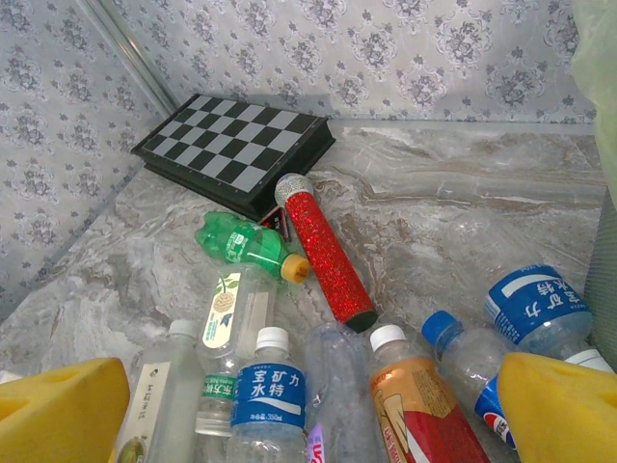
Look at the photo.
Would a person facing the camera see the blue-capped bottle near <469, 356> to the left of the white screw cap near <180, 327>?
yes
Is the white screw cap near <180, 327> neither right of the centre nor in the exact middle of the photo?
yes
